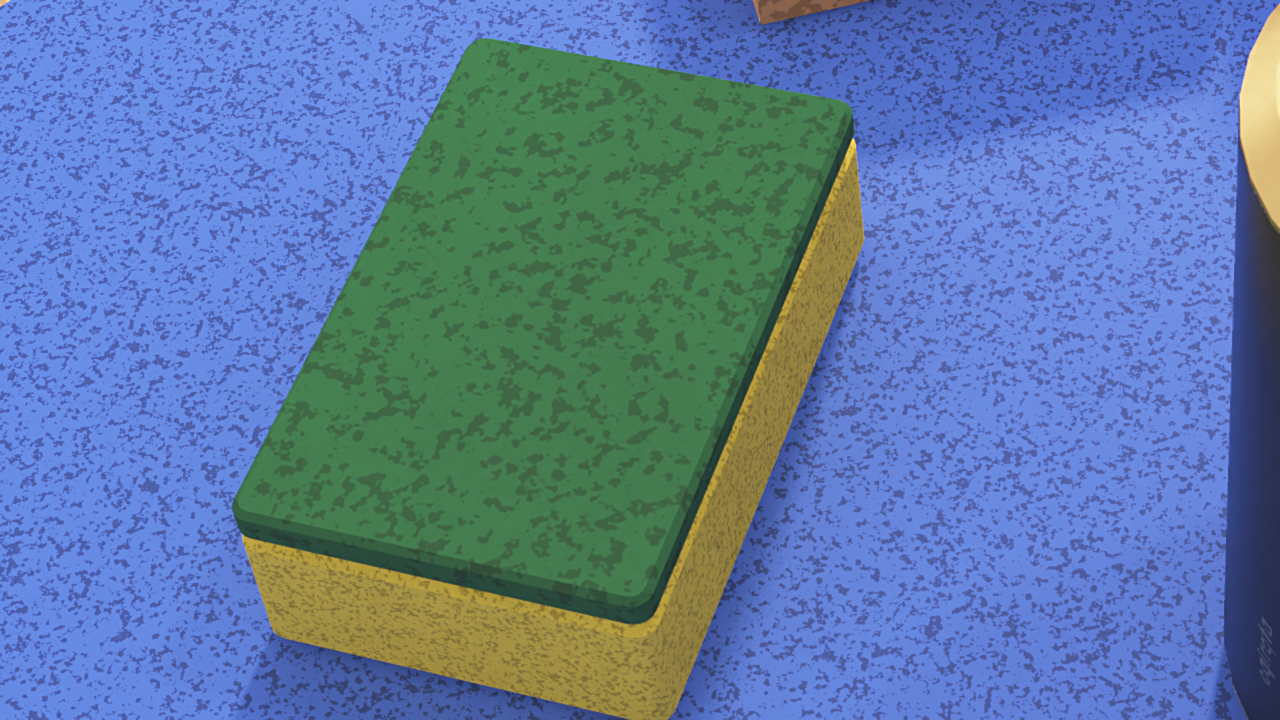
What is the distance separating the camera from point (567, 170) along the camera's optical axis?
19.89 inches

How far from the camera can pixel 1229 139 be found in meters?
0.536

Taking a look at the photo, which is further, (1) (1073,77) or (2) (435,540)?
(1) (1073,77)

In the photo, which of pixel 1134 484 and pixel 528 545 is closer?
pixel 528 545

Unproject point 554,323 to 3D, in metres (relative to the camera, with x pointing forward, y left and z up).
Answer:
(0.487, 0.012, 0.005)

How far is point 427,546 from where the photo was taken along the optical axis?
46.4 centimetres

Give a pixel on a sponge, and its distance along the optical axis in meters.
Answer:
(558,378), 0.480 meters

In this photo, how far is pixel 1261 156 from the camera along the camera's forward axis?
389 millimetres

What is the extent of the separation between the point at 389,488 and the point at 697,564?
0.043 m

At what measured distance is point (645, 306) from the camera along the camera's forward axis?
1.598ft

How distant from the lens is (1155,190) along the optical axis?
0.531 metres

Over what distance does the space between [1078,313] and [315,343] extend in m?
0.114

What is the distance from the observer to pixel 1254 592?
1.445 ft

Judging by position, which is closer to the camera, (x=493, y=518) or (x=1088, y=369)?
(x=493, y=518)

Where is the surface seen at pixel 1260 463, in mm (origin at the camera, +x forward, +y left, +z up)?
(420, -75, -13)

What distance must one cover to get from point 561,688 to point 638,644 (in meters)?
0.020

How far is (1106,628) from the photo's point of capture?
481mm

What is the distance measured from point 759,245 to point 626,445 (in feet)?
0.129
